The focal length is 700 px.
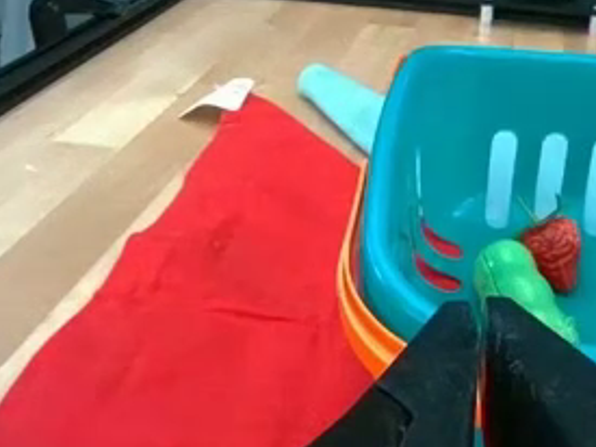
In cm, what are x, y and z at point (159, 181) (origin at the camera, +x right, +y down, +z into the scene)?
(-7.6, -2.4, 41.5)

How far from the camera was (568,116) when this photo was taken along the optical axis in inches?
13.44

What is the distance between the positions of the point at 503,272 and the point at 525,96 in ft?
0.348

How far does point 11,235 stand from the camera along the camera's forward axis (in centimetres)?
37.3

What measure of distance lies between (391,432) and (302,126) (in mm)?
398

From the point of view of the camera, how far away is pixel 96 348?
29.7cm

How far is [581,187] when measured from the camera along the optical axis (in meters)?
0.355

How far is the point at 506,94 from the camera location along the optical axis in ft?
1.120

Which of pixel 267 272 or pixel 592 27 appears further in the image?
pixel 592 27

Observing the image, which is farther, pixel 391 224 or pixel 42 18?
pixel 42 18

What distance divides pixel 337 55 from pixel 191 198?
0.815ft

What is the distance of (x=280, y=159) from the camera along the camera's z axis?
420 millimetres

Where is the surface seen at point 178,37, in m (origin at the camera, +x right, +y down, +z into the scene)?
(-0.098, -0.159, 0.620)

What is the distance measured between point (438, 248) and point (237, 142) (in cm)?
15.6

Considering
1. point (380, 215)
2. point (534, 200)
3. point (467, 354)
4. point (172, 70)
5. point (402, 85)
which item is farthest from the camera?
point (172, 70)

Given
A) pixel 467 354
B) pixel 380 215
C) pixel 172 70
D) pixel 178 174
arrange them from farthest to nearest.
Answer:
pixel 172 70
pixel 178 174
pixel 380 215
pixel 467 354

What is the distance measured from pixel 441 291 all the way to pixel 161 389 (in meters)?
0.120

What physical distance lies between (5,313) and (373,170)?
7.30 inches

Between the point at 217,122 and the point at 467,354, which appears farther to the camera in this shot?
the point at 217,122

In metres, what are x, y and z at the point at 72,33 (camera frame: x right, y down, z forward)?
(-0.176, -0.152, 0.594)

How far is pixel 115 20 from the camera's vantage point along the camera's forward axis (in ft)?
2.044

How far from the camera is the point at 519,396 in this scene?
0.074 meters

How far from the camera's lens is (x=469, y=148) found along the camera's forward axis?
0.354 m
